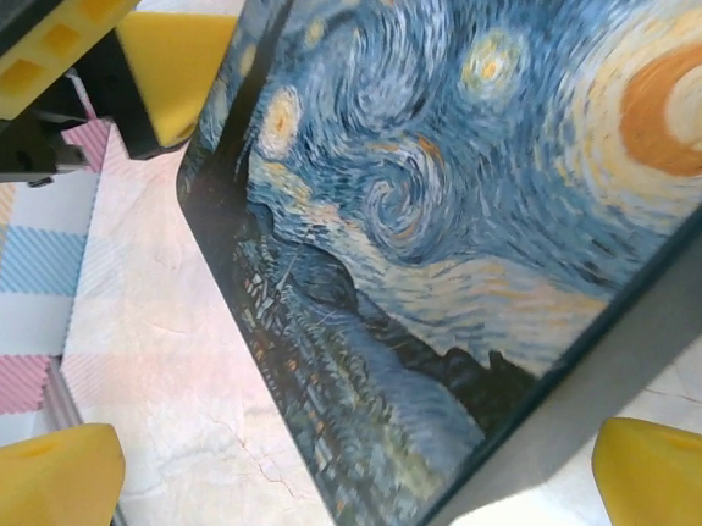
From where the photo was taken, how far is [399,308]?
0.350ft

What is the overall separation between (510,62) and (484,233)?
33mm

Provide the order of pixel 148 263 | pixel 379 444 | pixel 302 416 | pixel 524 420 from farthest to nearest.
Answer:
1. pixel 148 263
2. pixel 302 416
3. pixel 379 444
4. pixel 524 420

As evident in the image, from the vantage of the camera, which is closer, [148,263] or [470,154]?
[470,154]

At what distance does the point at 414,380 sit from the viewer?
101 millimetres

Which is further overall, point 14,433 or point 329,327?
point 14,433

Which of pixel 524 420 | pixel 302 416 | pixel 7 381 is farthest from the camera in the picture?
pixel 7 381

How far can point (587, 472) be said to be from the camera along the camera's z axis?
0.143m

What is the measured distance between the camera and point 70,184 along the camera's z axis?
2.026 feet

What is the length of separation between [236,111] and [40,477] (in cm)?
13.7

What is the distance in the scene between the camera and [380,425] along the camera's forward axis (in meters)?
0.107

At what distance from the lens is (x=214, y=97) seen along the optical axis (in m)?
0.192

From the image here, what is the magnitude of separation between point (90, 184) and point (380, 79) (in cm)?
62.7

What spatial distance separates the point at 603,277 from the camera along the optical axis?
0.075 metres

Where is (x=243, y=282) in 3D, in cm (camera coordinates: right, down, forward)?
(-3.5, 0.6, 15.8)

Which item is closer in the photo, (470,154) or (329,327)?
(470,154)

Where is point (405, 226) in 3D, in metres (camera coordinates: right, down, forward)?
(0.012, -0.008, 0.108)

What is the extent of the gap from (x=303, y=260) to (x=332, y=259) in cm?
1.3

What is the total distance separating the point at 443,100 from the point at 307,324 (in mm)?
66

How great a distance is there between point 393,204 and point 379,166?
11 mm

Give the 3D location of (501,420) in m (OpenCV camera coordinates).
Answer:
(0.027, 0.028, 0.086)

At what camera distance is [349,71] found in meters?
0.129

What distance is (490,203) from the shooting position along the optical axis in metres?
0.092
